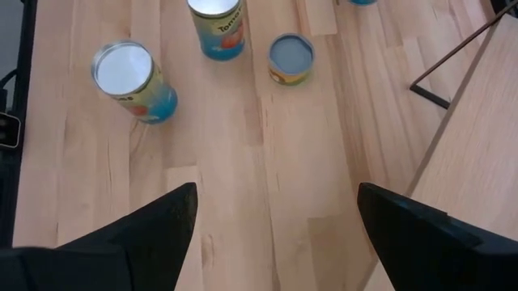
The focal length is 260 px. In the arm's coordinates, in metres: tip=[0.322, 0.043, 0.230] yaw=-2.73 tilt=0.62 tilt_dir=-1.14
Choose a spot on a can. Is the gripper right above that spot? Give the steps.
Can: at (126, 73)
Where the gripper would land: (269, 211)
Gap right in the image ≈ -0.157 m
Gap up in the image ≈ 0.144 m
Image right, in the arm's axes = (cos(yaw), sin(yaw)) = (cos(-2.73), sin(-2.73)) = (-0.916, -0.400)
Image up, in the arm's axes = (-sin(yaw), cos(yaw)) = (0.400, -0.916)
Move = gap right · image right + gap up · image up = -0.157 · (-0.916, -0.400) + 0.144 · (0.400, -0.916) = (0.201, -0.069) m
New position = tip + move = (0.322, 0.043) + (0.201, -0.069) = (0.523, -0.026) m
Distance to move = √(0.201² + (-0.069)²) = 0.213 m
Lined up (within 0.02 m)? 0.213 ≥ 0.02, so no
